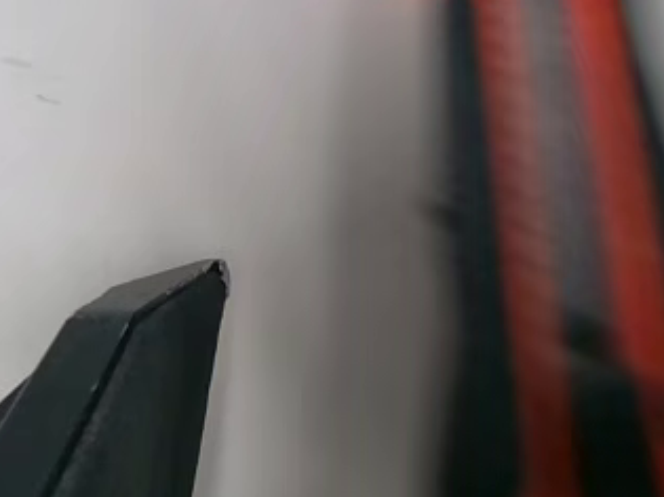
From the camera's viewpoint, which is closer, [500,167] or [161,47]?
[500,167]

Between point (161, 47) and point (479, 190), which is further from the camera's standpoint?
point (161, 47)

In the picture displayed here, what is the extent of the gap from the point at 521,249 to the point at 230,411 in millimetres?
41

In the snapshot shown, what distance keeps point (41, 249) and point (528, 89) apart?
0.217ft

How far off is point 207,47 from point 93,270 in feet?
0.122

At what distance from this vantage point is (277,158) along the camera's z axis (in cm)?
11.6

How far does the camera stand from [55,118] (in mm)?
122

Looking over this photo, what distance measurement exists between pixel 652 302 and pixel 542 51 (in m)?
0.035

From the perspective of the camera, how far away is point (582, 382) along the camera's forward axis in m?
0.084

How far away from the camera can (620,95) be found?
0.323ft

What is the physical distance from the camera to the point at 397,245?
11.1 cm

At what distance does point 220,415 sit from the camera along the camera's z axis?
10.4 centimetres

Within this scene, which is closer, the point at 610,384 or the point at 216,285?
the point at 610,384

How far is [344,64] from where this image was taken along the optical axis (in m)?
0.122

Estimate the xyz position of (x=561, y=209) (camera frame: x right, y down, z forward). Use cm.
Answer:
(2.6, -0.4, 9.3)

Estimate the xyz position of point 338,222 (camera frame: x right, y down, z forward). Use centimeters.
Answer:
(0.1, -0.3, 11.2)

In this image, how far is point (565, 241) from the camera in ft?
0.299

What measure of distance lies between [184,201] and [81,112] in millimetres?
21

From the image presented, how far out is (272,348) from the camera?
0.348ft

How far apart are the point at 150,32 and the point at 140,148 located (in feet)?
0.065

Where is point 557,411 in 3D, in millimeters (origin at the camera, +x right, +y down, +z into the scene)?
(23, 17, 83)
